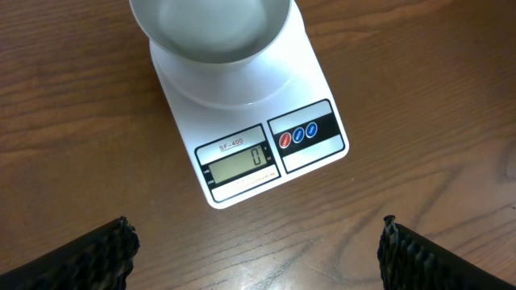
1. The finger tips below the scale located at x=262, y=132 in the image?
yes
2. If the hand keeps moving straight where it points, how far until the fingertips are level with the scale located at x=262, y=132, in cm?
16.0 cm
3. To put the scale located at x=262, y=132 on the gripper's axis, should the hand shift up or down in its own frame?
down
